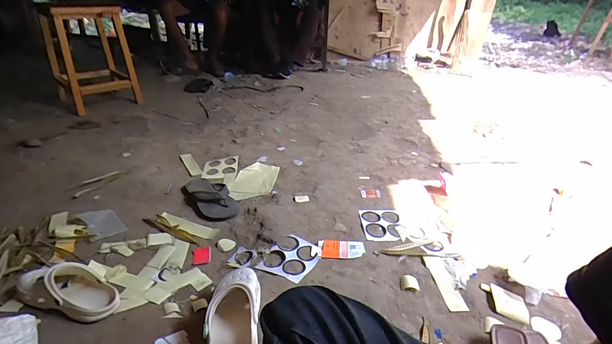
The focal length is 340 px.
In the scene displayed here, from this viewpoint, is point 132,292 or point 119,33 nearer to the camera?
point 132,292

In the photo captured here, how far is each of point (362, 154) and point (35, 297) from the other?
1.074 meters

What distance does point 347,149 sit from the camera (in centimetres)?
142.6

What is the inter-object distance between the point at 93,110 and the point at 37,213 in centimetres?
91.6

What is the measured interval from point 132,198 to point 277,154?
548mm

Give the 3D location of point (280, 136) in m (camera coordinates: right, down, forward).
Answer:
(-0.117, -0.164, 1.574)

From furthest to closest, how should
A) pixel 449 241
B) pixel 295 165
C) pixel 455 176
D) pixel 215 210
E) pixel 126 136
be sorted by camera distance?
1. pixel 126 136
2. pixel 295 165
3. pixel 455 176
4. pixel 215 210
5. pixel 449 241

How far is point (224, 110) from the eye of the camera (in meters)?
1.911

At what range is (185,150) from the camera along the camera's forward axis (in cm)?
146.2

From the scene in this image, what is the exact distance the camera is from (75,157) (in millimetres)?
1345

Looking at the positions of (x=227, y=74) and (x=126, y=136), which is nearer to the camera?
(x=126, y=136)

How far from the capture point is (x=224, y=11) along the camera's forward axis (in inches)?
94.35

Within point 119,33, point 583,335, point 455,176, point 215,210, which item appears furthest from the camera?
point 119,33

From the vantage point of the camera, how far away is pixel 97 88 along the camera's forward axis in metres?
1.857

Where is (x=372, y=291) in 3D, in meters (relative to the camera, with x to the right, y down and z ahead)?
(0.149, 0.269, 0.771)

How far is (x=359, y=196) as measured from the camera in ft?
3.612

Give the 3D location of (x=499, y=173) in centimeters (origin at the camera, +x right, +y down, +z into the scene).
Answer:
(71.0, 0.5, 126.0)

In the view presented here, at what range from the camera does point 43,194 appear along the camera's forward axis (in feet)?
3.724

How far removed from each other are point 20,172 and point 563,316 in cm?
166.3

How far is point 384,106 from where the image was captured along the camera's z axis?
6.139 feet

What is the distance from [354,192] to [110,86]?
153.7 centimetres

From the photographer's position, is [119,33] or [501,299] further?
[119,33]

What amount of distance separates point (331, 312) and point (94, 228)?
81.5 cm
